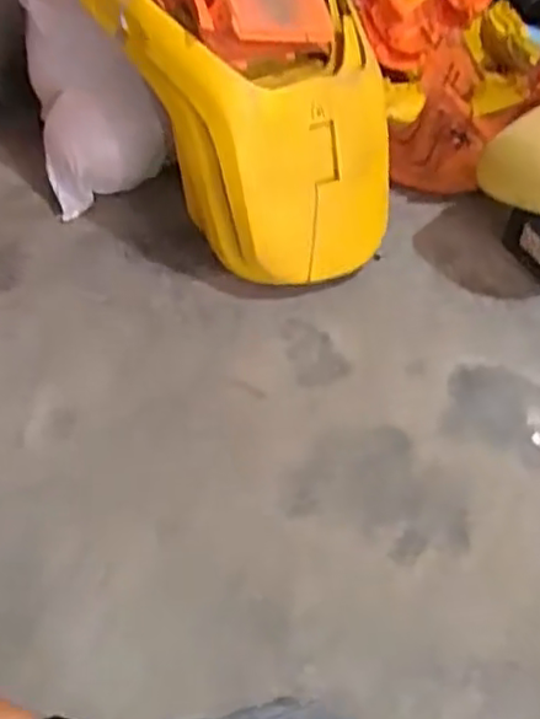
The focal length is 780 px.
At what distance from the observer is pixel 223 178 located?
1403 mm

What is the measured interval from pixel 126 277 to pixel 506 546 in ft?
2.538

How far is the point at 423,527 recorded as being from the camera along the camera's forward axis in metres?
1.075

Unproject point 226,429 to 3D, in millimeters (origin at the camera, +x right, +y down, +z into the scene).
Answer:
(-63, 101, 1157)

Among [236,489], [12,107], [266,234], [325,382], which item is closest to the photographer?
[236,489]

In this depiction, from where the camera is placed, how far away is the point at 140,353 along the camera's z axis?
1247 mm

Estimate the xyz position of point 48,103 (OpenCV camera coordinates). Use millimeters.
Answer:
(-446, -517, 1543)

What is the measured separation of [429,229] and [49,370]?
813 millimetres

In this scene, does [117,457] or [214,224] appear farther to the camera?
[214,224]

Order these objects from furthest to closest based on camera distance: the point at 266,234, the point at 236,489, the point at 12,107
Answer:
the point at 12,107
the point at 266,234
the point at 236,489

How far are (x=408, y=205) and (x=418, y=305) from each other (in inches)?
12.57

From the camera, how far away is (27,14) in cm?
144.7

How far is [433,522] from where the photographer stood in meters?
1.081

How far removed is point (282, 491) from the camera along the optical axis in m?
1.106

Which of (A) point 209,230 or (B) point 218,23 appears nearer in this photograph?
(B) point 218,23

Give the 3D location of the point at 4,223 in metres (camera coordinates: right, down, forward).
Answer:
(-0.496, -0.257, 1.447)

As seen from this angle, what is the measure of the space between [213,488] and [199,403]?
0.451 ft

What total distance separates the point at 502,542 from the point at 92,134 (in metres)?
1.052

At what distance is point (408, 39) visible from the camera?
1.792 metres

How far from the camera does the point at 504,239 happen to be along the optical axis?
147.9 centimetres

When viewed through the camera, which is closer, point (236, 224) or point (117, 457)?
point (117, 457)

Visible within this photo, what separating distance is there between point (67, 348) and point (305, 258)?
18.60 inches

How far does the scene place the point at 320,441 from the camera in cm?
116.4
